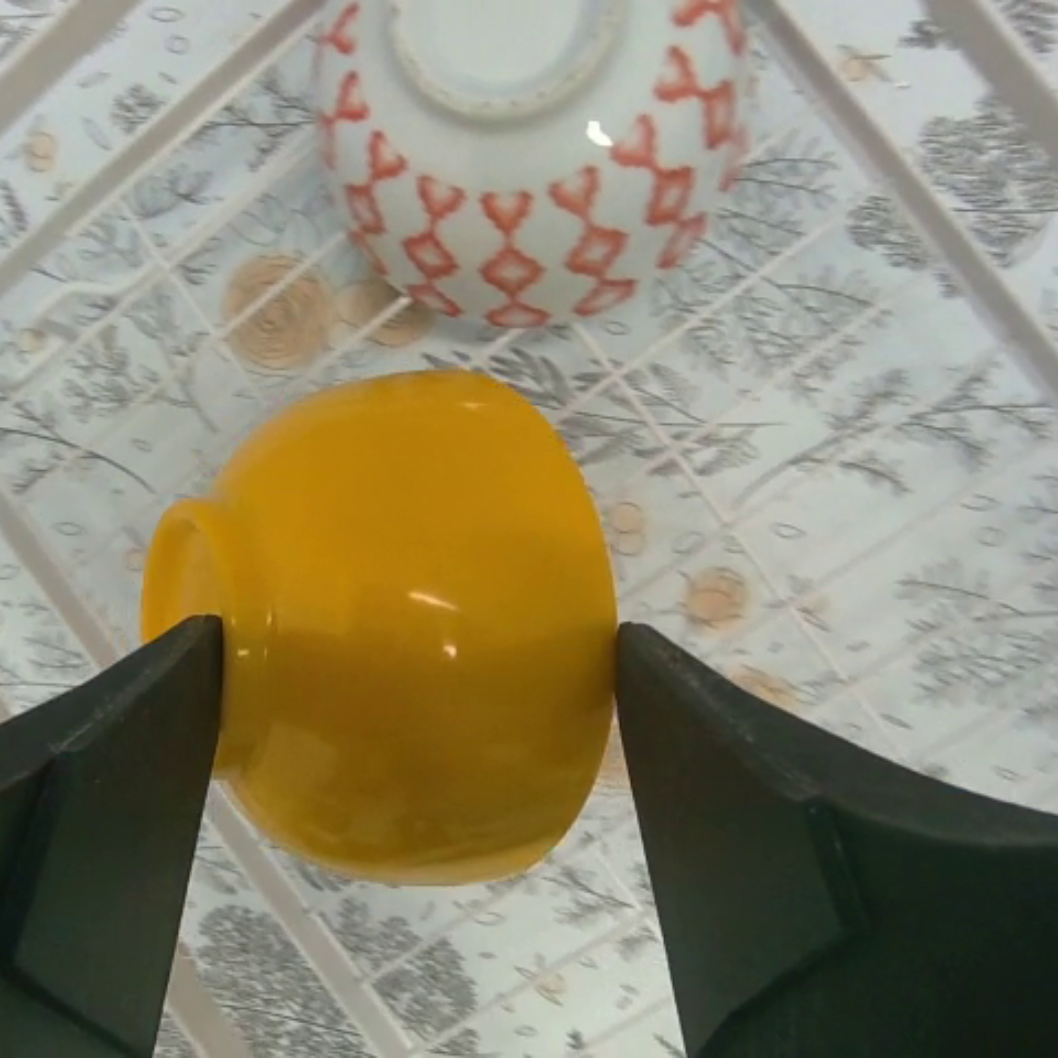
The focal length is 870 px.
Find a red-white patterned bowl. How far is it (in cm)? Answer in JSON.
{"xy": [534, 155], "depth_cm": 18.6}
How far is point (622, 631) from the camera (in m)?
0.14
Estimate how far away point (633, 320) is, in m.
0.28
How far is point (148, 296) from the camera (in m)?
0.30
